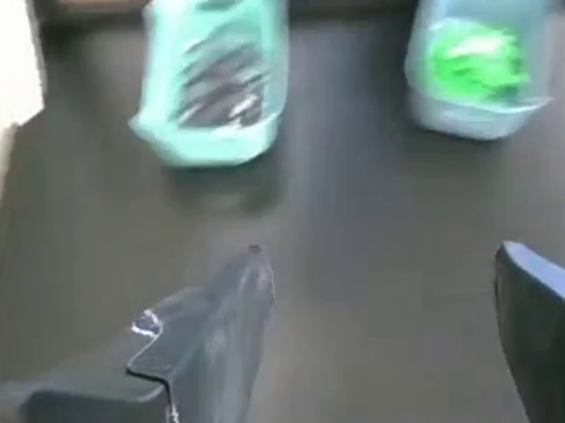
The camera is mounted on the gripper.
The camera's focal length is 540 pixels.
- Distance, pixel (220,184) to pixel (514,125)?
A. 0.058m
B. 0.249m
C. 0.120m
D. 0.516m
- B.
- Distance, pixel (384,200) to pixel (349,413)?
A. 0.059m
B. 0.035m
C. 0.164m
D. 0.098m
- C.
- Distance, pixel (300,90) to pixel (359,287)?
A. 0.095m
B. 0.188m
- B.
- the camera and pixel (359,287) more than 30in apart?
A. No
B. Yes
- A.
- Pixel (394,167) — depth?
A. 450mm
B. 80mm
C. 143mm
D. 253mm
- A.
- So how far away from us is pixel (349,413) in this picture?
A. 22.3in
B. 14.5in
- B.
